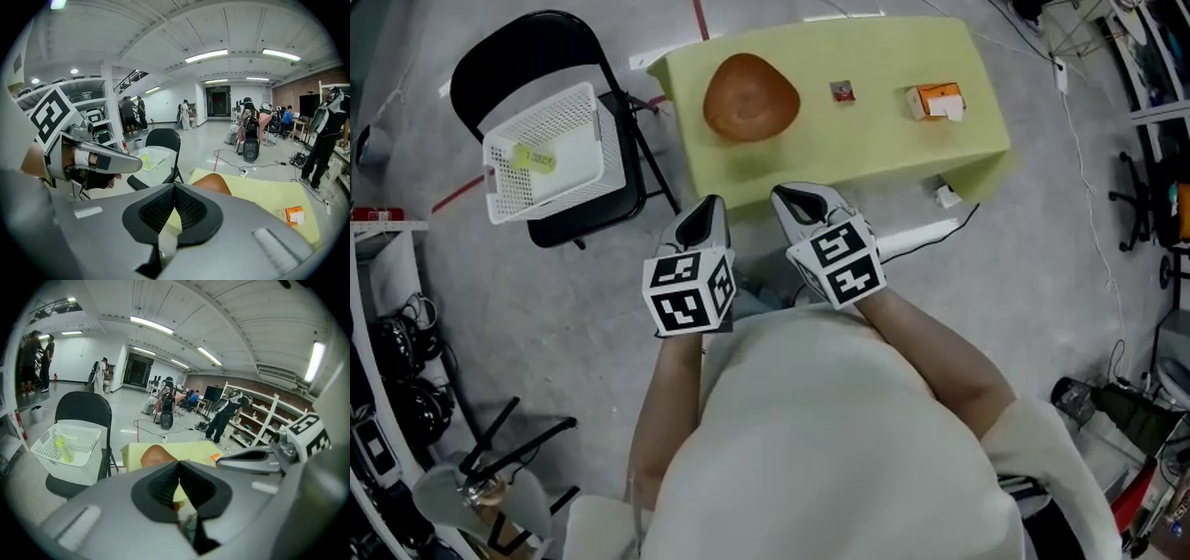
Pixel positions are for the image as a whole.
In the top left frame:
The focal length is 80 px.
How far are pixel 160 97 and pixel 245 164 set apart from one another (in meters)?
5.413

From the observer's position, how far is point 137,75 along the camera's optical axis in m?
3.980

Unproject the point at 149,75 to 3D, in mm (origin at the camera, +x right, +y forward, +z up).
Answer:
(-1307, 3387, 3387)

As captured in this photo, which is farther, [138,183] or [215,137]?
[215,137]

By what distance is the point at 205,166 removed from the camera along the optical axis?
1375 millimetres

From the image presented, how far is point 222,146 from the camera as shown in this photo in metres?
1.926

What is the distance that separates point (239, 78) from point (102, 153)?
6127mm

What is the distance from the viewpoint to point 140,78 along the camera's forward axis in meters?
3.981

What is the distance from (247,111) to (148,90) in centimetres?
559.8

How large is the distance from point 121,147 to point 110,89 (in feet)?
4.553

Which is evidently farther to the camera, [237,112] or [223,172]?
[237,112]

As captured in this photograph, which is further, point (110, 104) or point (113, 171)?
point (110, 104)

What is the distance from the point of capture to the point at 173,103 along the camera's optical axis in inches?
181.73

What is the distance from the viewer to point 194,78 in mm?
3557

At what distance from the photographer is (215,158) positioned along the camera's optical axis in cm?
153.2

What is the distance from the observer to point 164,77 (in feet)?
11.995

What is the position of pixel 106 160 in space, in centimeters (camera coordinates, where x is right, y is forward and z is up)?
(-9.4, 9.3, -2.5)
